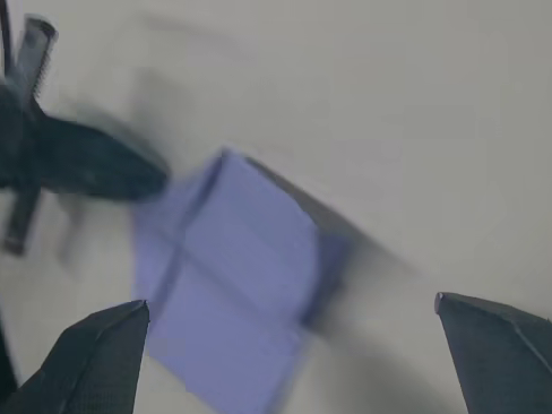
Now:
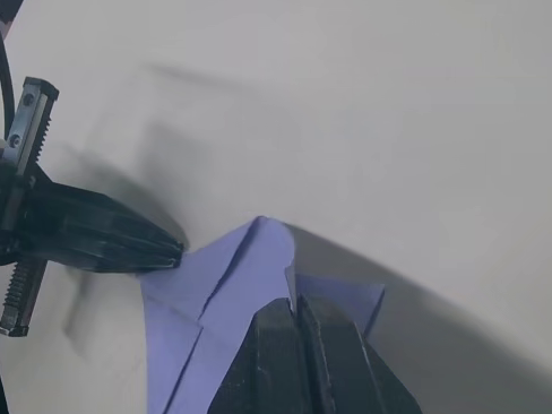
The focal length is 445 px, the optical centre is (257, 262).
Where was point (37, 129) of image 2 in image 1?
[38, 67]
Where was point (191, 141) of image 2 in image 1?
[177, 86]
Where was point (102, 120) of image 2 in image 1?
[95, 66]
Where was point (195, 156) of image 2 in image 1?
[179, 99]
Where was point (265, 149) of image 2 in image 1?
[239, 93]
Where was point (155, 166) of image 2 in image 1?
[143, 108]
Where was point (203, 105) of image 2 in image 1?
[189, 54]
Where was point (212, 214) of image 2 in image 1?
[191, 149]
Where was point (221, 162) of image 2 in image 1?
[201, 104]
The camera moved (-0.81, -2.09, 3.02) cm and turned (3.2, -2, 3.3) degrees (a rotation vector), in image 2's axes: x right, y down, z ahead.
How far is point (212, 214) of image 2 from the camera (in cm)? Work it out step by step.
Same point in image 1: (191, 149)
Lens distortion: small
Corrected for the turn = (191, 149) rotated by (-3.2, 2, -3.3) degrees = (202, 179)
Disparity in y = 179 - 214 = -35 px
Pixels from centre = 179 - 262 = -83 px
Depth = (focal length * move down - pixels from centre * move ahead) / disparity = (445 * (-2.09) - (-83) * 3.02) / (-35) = (-930.05 - (-250.66)) / (-35) = -679.39 / (-35) = 19.4 cm
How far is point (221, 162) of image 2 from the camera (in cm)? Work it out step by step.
Same point in image 1: (201, 104)
Lens distortion: small
Corrected for the turn = (201, 104) rotated by (-3.2, 2, -3.3) degrees = (209, 135)
Disparity in y = 135 - 162 = -27 px
Pixels from centre = 135 - 262 = -127 px
Depth = (focal length * move down - pixels from centre * move ahead) / disparity = (445 * (-2.09) - (-127) * 3.02) / (-27) = (-930.05 - (-383.54)) / (-27) = -546.51 / (-27) = 20.2 cm
